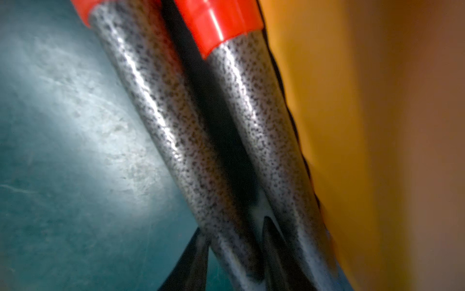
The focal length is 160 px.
Operator: Relative to the hand, does the speckled black shaft seen at (x=163, y=113) fall on the left or right? Answer in a sentence.
Robot: It's left for the speckled black shaft seen at (x=163, y=113).
Operator: Using the camera on the wrist, should the hand be nudged up or down to point right at the speckled black shaft seen at (x=163, y=113)? Tell me briefly.
Robot: Up.
